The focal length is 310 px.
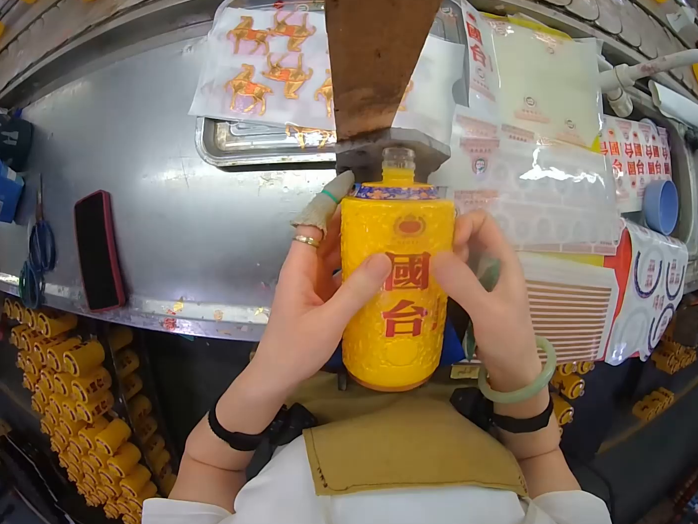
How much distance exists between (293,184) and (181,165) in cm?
15.1

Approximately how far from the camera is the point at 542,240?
33.0 centimetres

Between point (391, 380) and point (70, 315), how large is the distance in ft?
3.81

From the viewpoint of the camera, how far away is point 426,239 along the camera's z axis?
0.20 metres

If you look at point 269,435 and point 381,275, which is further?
point 269,435

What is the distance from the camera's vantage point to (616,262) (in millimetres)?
338

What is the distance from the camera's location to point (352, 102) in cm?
15.9

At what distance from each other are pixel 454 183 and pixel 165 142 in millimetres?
364

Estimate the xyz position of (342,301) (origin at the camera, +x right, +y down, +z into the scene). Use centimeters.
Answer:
(-0.4, 2.5, 19.6)

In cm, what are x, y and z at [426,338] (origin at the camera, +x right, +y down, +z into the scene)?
(5.8, 5.9, 22.2)

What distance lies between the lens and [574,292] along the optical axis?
33.9 centimetres

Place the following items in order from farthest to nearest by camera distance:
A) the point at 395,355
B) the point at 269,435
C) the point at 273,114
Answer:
the point at 273,114
the point at 269,435
the point at 395,355

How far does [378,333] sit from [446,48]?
351 millimetres

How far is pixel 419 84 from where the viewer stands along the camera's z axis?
1.024 ft

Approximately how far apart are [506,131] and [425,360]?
0.916 feet

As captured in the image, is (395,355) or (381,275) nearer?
(381,275)

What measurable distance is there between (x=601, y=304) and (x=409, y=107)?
399mm

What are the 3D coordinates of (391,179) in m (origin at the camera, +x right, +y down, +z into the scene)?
(0.032, -0.062, 0.227)

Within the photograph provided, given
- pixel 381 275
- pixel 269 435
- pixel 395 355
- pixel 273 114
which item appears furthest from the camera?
pixel 273 114

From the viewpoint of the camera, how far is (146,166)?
0.33 metres

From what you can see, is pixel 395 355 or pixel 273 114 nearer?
pixel 395 355

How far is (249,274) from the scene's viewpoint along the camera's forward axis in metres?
0.34

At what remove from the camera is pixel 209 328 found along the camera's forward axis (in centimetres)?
34.8
